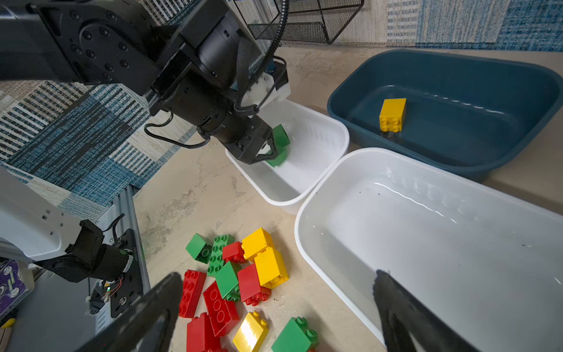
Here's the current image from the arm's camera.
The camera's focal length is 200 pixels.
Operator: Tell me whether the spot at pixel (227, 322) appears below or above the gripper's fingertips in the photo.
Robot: Below
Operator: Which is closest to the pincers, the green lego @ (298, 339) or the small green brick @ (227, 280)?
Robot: The green lego
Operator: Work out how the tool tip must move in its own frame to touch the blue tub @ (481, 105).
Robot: Right: 29.6 cm, up: 4.1 cm, forward: 22.9 cm
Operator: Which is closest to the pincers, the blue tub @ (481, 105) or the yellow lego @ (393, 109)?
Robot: The yellow lego
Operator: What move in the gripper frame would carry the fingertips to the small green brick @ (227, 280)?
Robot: Left: 7.4 cm, down: 18.3 cm, forward: 13.7 cm
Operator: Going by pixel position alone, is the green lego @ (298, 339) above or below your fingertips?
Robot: Below
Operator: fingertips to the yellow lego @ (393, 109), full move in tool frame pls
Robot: Right: 19.0 cm, up: 3.0 cm, forward: 26.4 cm
